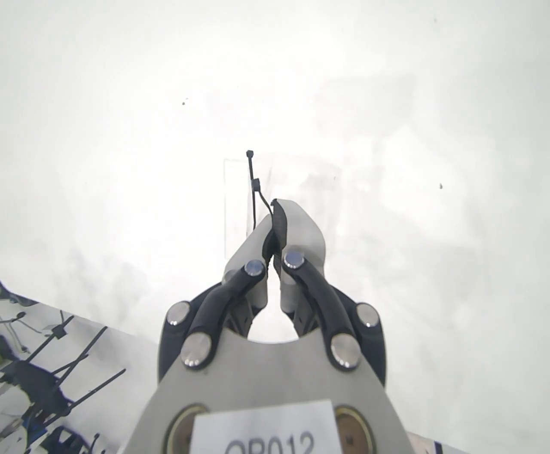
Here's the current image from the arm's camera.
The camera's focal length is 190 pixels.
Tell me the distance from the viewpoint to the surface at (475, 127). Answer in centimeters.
13.2cm
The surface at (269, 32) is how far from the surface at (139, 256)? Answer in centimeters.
30.9cm
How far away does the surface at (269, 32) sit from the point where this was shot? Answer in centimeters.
15.0cm
